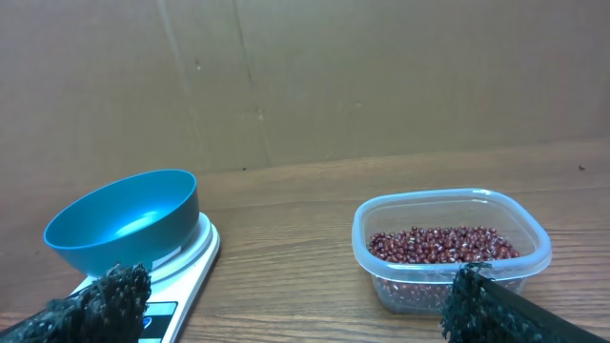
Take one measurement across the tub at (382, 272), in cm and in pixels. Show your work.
True span: about 15.4 cm
Edges: (357, 260), (549, 240)
Span in the image = sqrt((549 - 357)^2 + (260 - 240)^2) = 193 px
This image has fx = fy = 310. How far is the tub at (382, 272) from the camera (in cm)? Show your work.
Depth = focal length * true span / span in the image = 310 * 15.4 / 193 = 24.7 cm
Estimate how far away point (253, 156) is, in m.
0.652
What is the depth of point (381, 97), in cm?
56.2
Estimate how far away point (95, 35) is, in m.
0.579
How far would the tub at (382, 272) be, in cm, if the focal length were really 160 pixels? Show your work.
Depth = focal length * true span / span in the image = 160 * 15.4 / 193 = 12.8 cm
